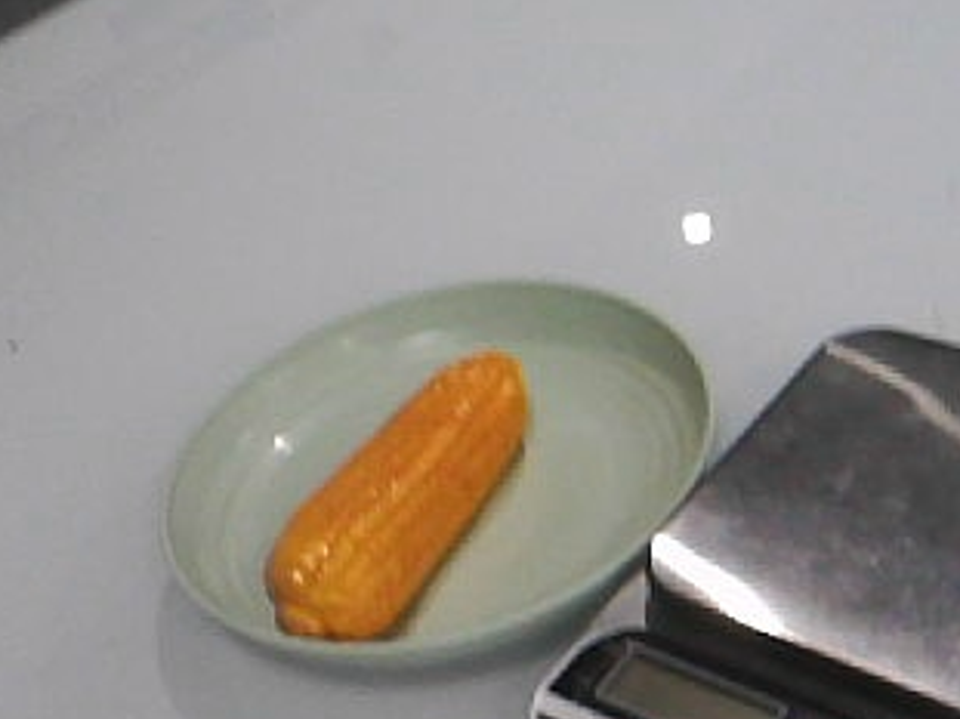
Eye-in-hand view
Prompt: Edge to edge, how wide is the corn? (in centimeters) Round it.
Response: 4 cm

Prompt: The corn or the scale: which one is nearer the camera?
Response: the scale

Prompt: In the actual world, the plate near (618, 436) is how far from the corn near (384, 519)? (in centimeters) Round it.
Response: 11 cm

